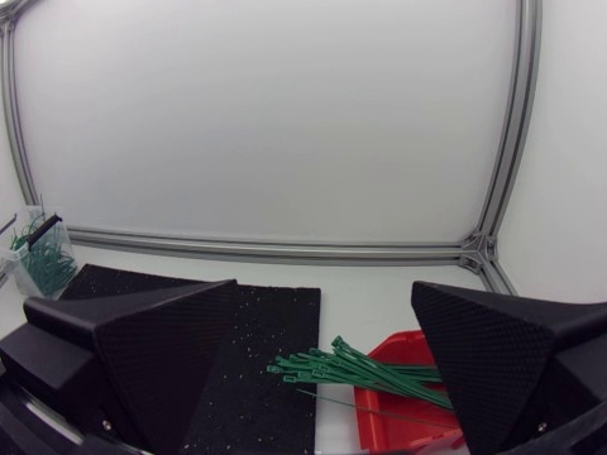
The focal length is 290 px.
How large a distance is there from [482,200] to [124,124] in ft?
2.677

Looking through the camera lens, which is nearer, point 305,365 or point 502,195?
point 305,365

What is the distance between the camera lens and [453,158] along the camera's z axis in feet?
1.655

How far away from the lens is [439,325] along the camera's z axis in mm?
79

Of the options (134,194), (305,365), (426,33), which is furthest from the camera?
(134,194)

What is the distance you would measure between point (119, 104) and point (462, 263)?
84.8cm

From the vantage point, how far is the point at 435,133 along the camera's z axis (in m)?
0.483

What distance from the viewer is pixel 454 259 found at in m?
0.590

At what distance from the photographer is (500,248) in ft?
1.720

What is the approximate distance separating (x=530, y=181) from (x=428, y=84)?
0.883ft

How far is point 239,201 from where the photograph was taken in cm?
60.4

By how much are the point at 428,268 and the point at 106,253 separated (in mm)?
807

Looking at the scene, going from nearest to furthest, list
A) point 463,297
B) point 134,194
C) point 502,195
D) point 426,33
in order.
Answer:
point 463,297, point 426,33, point 502,195, point 134,194

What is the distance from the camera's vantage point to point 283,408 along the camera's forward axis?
0.338m

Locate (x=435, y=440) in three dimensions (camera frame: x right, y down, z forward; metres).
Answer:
(0.121, 0.209, 0.199)

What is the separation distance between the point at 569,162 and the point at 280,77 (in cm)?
51.4

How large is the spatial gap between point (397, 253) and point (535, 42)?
52.6cm

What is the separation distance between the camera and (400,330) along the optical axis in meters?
0.458

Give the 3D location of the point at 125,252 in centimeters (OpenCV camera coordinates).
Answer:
(-46.9, 6.9, 65.3)

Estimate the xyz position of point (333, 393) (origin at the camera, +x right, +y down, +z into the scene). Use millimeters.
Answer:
(38, 242, 366)

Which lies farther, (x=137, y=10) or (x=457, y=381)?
(x=137, y=10)

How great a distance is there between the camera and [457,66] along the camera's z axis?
40.4cm

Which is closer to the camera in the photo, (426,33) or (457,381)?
(457,381)
